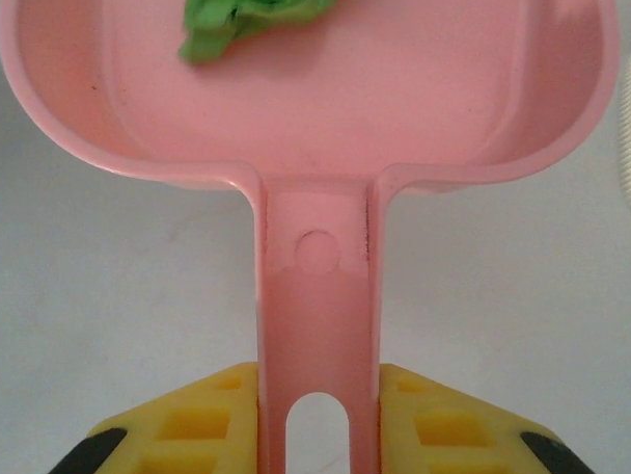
Depth reading at the green scraps at (250, 15)? Tell me briefly. -> Around 4.6 inches.
the handle at (318, 322) or point (140, 326) nearer to camera
Tell me briefly. -> The handle at (318, 322).
What distance separates point (535, 41) from the camera? Tell me briefly. -> Looks like 4.5 inches.
Depth reading at point (135, 429)? Tell me briefly. -> Depth: 2.5 inches.
